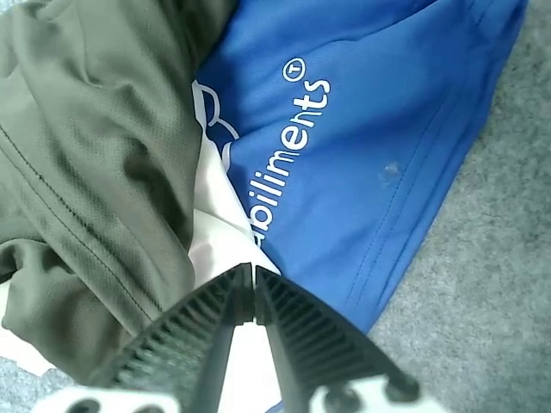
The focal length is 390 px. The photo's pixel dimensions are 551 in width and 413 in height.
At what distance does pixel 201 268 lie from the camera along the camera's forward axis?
0.218 meters

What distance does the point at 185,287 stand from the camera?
0.198 metres

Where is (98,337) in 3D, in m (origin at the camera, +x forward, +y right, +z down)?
(0.200, -0.090, 0.066)

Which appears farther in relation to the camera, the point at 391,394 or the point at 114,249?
the point at 114,249

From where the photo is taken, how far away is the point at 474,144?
0.652ft

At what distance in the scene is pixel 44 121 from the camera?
180 millimetres

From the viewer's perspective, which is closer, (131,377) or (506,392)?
(131,377)

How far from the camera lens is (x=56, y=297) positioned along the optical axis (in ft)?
0.577

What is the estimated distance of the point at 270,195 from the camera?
0.220 m

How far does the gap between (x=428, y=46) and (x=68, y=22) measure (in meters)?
0.170

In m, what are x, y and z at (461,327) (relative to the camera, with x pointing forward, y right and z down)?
(0.213, 0.102, 0.065)

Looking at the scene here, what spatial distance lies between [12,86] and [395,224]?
0.205 metres

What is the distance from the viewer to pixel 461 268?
0.209m

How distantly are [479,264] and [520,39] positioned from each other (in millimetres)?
114

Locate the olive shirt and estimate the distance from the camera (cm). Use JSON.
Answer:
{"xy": [94, 147], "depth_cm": 16.7}

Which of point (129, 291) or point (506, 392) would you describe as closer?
point (129, 291)

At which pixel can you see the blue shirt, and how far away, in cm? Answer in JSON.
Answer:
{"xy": [369, 129], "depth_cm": 19.7}

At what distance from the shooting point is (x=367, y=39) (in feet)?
0.608

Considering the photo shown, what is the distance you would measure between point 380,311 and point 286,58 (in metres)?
0.146
